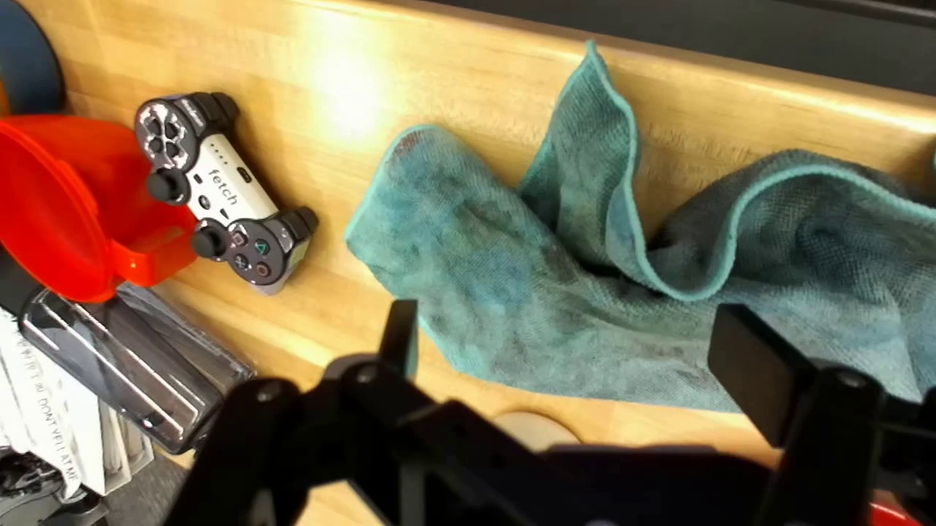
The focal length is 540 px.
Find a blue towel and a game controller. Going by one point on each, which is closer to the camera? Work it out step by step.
Blue towel: pixel (556, 315), depth ≈ 28.4 cm
Game controller: pixel (219, 189), depth ≈ 34.3 cm
Comparison: 28.4 < 34.3
Closer: blue towel
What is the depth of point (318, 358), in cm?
44.9
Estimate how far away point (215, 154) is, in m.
0.338
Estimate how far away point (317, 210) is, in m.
0.367
